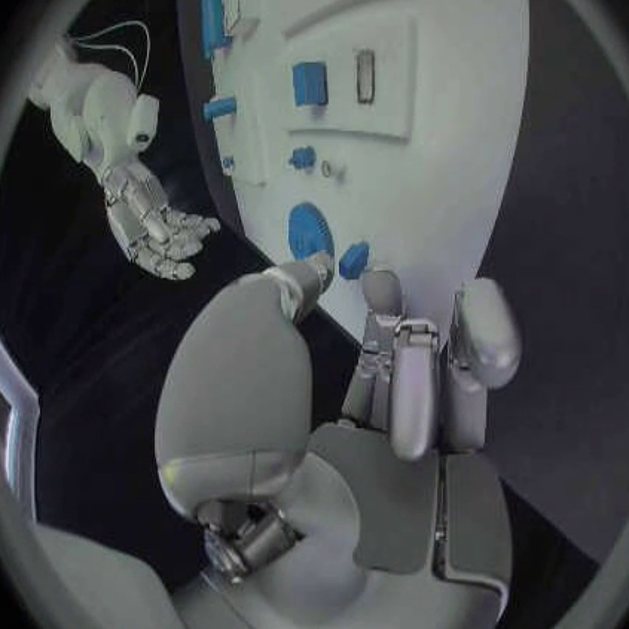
The gear near column 313, row 231 sits 19.5cm from the camera.
The scene depth at pixel column 271, row 188 is 23.9cm.
The z-distance from the camera to pixel column 271, row 118 is 16.6cm.
